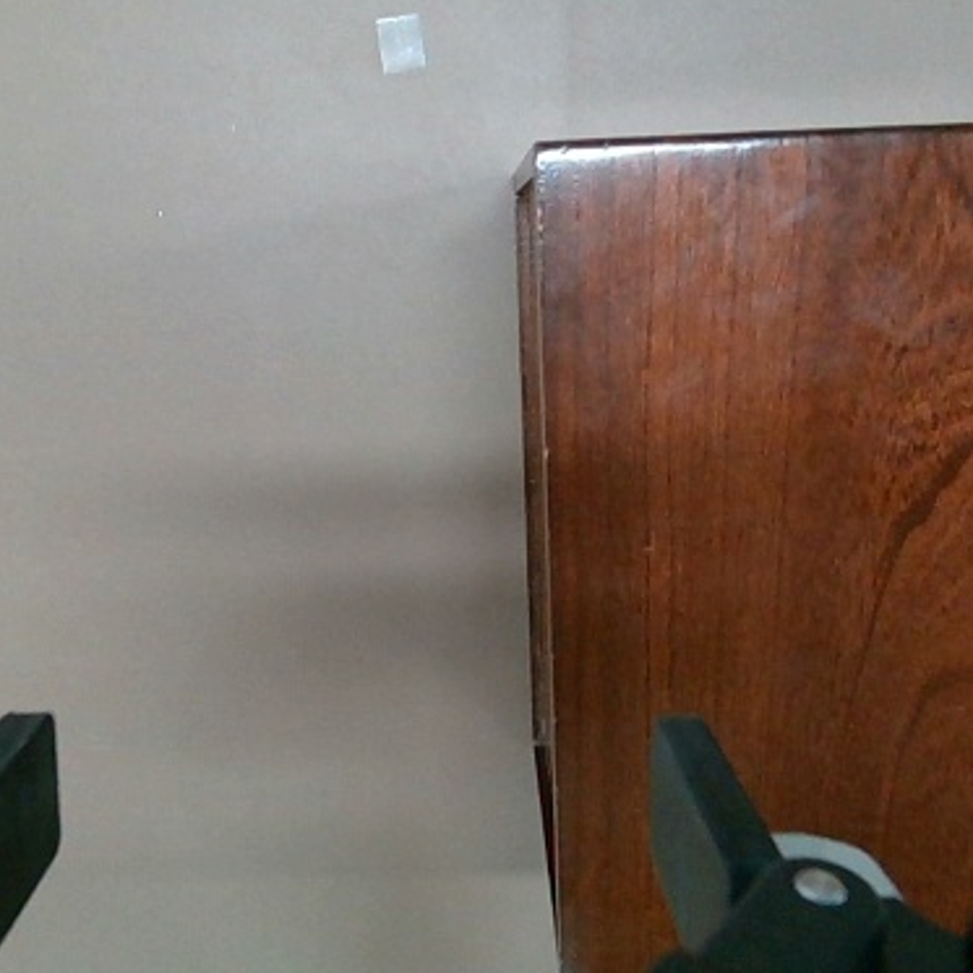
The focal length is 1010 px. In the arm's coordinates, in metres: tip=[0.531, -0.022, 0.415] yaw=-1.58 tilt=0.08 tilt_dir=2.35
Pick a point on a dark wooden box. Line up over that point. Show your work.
Dark wooden box: pixel (883, 507)
Going straight down, the gripper lands at: (443, 360)
Offset right in the picture ~ 0.169 m
Offset up in the picture ~ -0.026 m
Picture right, in the arm's axes = (cos(yaw), sin(yaw)) = (cos(-1.58), sin(-1.58)) = (-0.009, -1.000)
Picture up, in the arm's axes = (-sin(yaw), cos(yaw)) = (1.000, -0.009)
Move = offset right * picture right + offset up * picture up = 0.169 * (-0.009, -1.000) + (-0.026) * (1.000, -0.009) = (-0.028, -0.169) m
Target = tip + move = (0.531, -0.022) + (-0.028, -0.169) = (0.503, -0.191) m
Length of the move = sqrt((-0.028)**2 + (-0.169)**2) = 0.171 m
Lined up before moving (within 0.02 m)? 0.171 >= 0.02, so no
